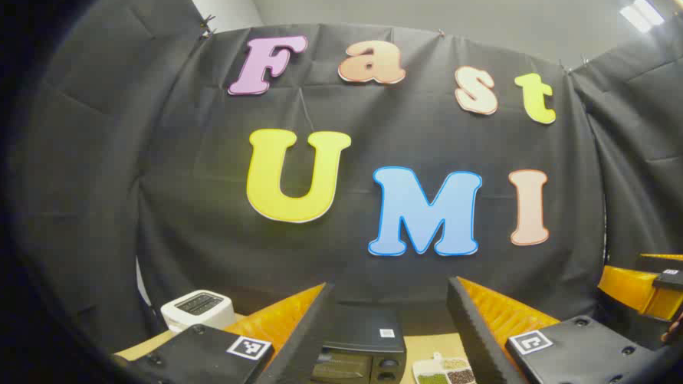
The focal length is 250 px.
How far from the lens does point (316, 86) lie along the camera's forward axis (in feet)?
2.689

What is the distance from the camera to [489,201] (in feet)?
2.261

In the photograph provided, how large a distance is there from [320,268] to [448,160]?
1.891 feet

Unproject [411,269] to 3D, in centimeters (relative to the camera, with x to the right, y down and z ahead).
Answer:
(21.3, 28.6, 72.8)

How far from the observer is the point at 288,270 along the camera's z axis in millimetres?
763

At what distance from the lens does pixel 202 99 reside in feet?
2.758

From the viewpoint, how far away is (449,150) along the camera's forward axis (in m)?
0.729

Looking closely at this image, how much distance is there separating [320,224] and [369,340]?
0.424m

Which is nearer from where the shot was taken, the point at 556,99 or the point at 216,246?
the point at 556,99

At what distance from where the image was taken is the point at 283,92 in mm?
832

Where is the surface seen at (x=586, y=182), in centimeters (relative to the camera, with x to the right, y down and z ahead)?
(72.9, -1.5, 46.0)

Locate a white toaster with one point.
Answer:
(198, 309)

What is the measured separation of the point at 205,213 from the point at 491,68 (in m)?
1.168

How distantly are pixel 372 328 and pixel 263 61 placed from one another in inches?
44.22

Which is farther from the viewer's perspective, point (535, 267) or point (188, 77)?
point (188, 77)

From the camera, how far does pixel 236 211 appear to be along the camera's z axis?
2.584 feet

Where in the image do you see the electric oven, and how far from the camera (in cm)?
[359, 358], 39.3 cm

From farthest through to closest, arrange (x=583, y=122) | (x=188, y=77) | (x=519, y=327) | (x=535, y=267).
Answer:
(x=188, y=77), (x=535, y=267), (x=583, y=122), (x=519, y=327)

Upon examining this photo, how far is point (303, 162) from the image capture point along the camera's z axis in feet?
2.633
